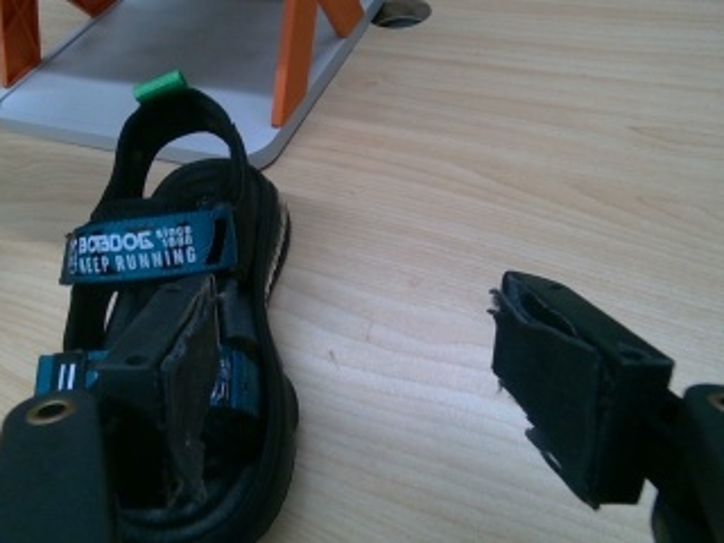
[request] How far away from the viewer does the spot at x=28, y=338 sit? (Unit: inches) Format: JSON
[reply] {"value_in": 9.0}
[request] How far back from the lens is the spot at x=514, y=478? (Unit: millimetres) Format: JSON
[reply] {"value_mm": 182}
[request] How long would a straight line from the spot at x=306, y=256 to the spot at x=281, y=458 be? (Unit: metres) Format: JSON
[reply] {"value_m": 0.109}
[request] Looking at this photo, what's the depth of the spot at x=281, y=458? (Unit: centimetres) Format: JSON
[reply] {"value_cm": 16.6}
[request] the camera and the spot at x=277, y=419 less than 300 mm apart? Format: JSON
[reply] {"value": true}
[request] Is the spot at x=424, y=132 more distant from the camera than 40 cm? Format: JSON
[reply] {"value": false}
